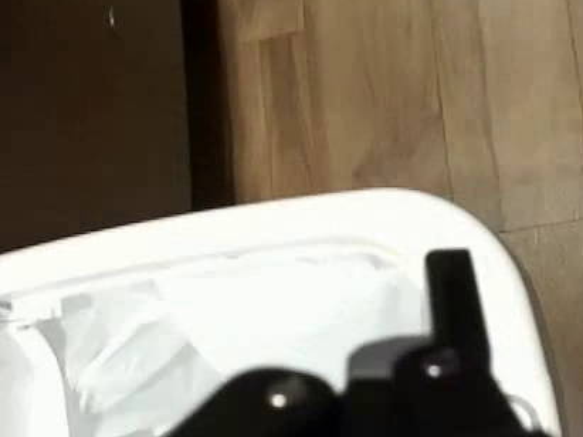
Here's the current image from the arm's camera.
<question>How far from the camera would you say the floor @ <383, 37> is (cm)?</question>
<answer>roughly 117.6 cm</answer>
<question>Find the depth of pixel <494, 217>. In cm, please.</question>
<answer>roughly 108.3 cm</answer>
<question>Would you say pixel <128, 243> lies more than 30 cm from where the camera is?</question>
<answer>yep</answer>
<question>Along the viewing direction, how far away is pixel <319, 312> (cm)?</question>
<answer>roughly 50.7 cm</answer>
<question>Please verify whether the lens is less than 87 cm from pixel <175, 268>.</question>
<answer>yep</answer>
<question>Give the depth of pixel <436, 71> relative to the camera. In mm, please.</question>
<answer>roughly 1143 mm</answer>
